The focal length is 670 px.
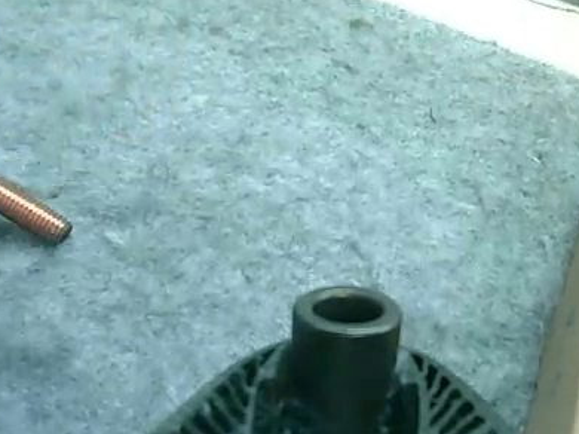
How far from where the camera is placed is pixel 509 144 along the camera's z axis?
10.33 inches

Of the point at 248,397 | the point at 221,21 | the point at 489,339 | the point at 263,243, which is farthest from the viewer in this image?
the point at 221,21

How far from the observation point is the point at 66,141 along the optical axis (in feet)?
0.83

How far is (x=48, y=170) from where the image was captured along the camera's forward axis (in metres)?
0.24

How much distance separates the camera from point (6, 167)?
24.4cm

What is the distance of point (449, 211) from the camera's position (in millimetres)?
239

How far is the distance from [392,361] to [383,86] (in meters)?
0.19

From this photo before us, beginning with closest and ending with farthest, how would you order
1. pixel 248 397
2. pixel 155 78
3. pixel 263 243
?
pixel 248 397 < pixel 263 243 < pixel 155 78

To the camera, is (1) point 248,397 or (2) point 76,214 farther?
(2) point 76,214

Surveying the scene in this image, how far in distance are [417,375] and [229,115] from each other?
0.17 m

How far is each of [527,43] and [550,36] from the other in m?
0.01

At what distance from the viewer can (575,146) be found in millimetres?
264

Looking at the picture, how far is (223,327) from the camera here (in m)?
0.21

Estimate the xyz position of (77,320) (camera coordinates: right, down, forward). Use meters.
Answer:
(-0.062, 0.031, 0.209)

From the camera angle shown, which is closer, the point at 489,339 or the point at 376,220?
the point at 489,339

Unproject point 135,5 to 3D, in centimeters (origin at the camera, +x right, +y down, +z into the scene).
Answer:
(-6.5, -9.1, 30.2)

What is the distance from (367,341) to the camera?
0.348 ft

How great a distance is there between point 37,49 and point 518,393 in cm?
22.1

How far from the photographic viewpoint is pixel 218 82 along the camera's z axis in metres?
0.28

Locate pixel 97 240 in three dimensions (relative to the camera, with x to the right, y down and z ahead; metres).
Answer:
(-0.061, 0.008, 0.226)

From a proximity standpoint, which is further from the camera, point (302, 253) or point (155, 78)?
point (155, 78)

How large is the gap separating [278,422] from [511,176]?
0.17m
